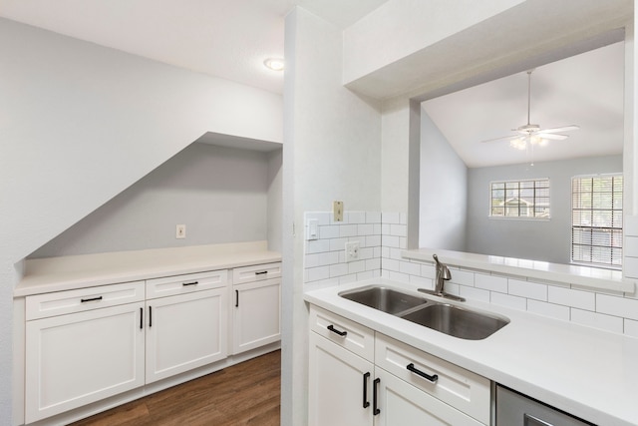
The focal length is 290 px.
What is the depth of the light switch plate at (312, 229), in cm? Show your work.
Edge pixels: (311, 218), (312, 240)
Physical size ~ 12.0 cm
Apparent size = sqrt((312 - 311)**2 + (240 - 218)**2) = 22 px
Depth = focal length * physical size / apparent size = 290 * 12.0 / 22 = 158.2 cm
